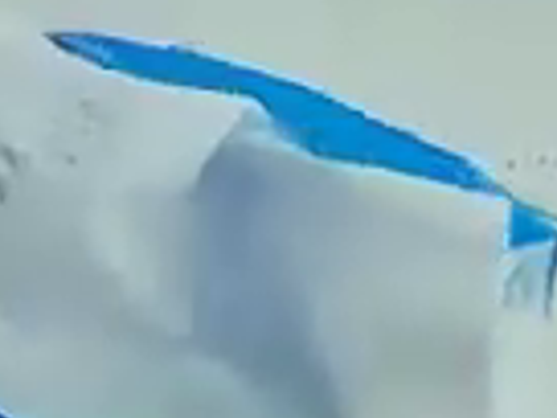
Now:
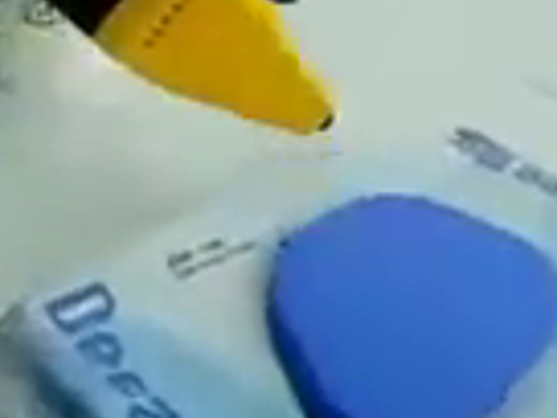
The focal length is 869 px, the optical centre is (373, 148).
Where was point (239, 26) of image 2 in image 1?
moved
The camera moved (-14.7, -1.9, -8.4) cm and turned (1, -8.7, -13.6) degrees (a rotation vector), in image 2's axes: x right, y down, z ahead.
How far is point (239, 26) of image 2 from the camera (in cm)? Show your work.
Match in image 1: it moved, so can't triangulate
Estimated depth ≈ 14.5 cm
